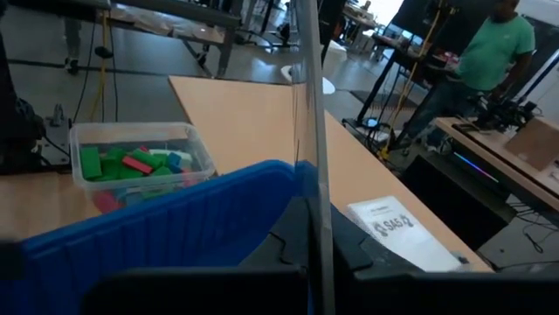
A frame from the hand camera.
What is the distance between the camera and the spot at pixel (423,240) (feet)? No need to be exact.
3

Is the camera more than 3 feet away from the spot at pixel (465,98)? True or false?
True

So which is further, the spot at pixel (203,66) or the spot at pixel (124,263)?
spot at pixel (203,66)

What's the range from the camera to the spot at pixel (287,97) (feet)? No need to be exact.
5

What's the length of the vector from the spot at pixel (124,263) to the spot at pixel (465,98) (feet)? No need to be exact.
9

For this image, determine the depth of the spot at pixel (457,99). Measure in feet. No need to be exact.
8

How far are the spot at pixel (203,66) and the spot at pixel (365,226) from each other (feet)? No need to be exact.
9

